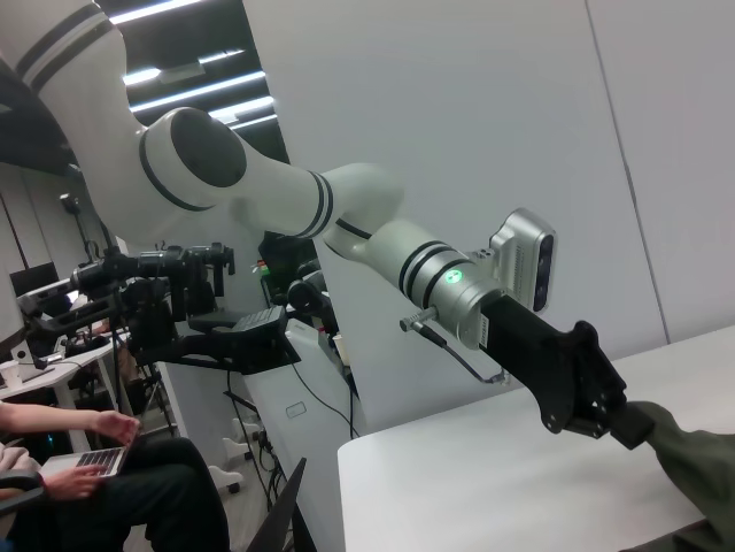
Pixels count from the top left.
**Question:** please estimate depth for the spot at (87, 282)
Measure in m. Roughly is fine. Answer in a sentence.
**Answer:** I'd estimate 1.6 metres.

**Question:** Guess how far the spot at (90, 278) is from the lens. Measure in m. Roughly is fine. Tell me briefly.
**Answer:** Roughly 1.6 metres from the viewpoint.

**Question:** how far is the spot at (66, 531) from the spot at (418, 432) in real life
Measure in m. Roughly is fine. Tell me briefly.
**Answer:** Looks like 1.3 metres.

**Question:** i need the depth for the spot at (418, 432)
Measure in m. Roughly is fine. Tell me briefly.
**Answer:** Roughly 0.8 metres from the viewpoint.

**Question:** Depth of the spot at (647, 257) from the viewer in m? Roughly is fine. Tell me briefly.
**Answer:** 0.9 metres.

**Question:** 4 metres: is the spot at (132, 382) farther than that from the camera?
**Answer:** yes

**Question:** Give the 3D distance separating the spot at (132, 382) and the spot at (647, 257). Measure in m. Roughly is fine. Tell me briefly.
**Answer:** Somewhere around 4.8 metres.

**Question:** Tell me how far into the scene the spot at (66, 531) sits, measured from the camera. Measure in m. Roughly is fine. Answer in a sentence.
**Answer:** The depth is 1.7 metres.

